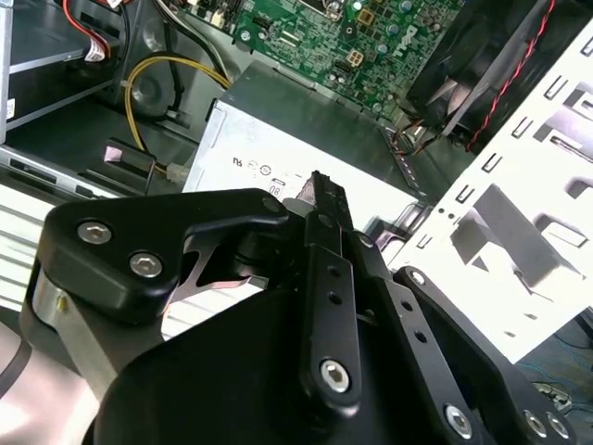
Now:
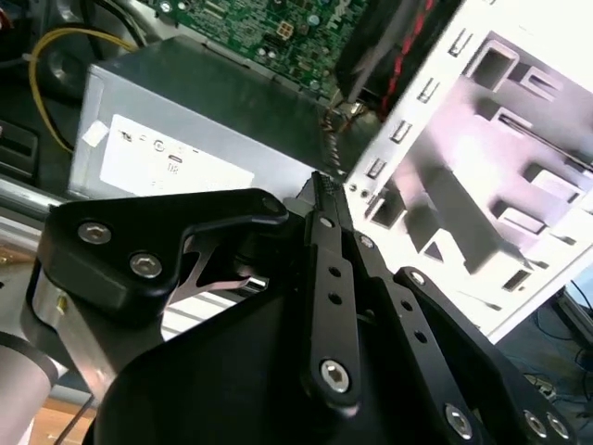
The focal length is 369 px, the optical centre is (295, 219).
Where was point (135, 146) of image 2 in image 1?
[243, 169]
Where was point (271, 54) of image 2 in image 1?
[340, 79]
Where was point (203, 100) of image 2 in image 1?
[302, 128]
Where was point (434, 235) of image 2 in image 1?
[482, 247]
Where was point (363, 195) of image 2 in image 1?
[450, 217]
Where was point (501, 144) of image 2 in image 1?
[548, 162]
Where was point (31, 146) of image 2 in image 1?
[149, 170]
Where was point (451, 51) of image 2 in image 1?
[546, 94]
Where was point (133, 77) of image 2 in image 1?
[248, 109]
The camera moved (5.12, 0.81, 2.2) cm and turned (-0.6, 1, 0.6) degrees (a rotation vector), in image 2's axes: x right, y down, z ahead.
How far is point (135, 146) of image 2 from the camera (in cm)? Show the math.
In image 1: (243, 169)
Lens distortion: small
Corrected for the turn = (243, 169) rotated by (0.6, -1, -0.6) degrees = (236, 166)
Parallax in x = 236 - 135 = 101 px
Pixels from centre = 236 - 295 = -59 px
Depth = (focal length * move right - pixels from centre * move ahead) / parallax = (369 * 5.12 - (-59) * 2.2) / 101 = (1889.28 - (-129.8)) / 101 = 2019.08 / 101 = 20.0 cm
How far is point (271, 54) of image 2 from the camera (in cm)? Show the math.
In image 1: (340, 79)
Lens distortion: small
Corrected for the turn = (340, 79) rotated by (0.6, -1, -0.6) degrees = (332, 74)
Parallax in x = 332 - 271 = 61 px
Pixels from centre = 332 - 295 = 37 px
Depth = (focal length * move right - pixels from centre * move ahead) / parallax = (369 * 5.12 - 37 * 2.2) / 61 = (1889.28 - 81.4) / 61 = 1807.88 / 61 = 29.6 cm
